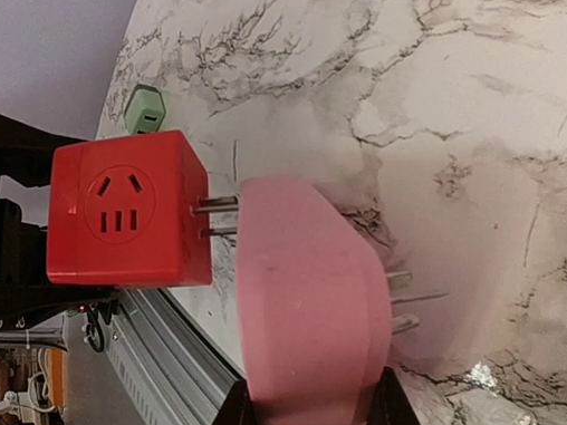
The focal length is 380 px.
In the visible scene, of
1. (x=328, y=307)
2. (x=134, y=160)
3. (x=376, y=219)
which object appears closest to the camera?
(x=328, y=307)

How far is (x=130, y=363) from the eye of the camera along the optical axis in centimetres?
36.5

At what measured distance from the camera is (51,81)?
1.782 ft

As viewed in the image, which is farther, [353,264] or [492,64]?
[492,64]

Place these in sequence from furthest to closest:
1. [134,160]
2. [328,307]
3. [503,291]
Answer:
[134,160] → [503,291] → [328,307]

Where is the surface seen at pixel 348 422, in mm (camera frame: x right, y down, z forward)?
(15, 51, 84)

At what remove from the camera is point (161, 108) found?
35.1 cm

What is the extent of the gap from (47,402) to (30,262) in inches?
45.68

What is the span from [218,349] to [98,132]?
1.462ft

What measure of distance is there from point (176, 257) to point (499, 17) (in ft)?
0.52

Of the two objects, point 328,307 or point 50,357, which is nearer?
point 328,307

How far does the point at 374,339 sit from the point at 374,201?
0.342ft

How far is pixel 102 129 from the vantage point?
53.9 cm

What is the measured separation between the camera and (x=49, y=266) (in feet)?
0.44

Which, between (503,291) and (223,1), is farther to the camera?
(223,1)

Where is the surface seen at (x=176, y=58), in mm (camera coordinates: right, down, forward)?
(-106, -151, 350)

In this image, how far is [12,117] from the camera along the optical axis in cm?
51.7

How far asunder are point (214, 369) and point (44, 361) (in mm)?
713

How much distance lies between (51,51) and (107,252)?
1.904 ft

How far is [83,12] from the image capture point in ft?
1.76

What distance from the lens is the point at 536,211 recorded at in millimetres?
115

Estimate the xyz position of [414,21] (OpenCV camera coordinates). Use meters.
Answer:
(0.061, -0.089, 0.158)

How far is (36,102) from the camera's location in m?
0.54
